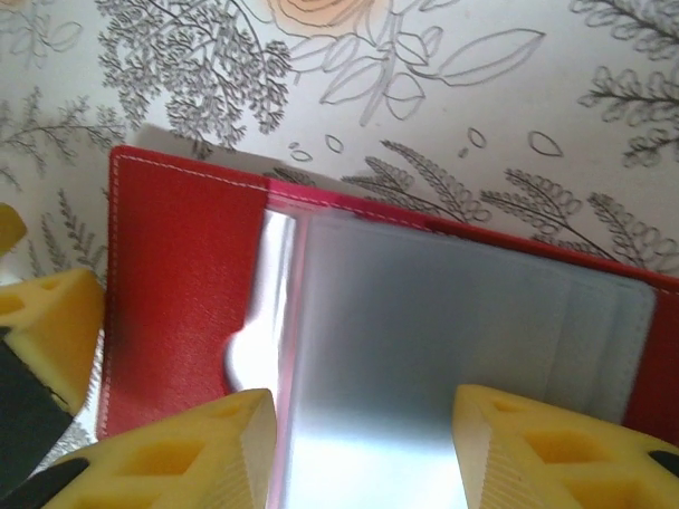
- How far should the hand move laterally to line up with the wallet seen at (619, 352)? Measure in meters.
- 0.045 m right
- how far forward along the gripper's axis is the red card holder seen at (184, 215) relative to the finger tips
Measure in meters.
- Approx. 0.046 m
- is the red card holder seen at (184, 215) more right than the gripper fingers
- No
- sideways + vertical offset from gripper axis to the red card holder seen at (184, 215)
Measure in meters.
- 0.051 m left, 0.026 m up
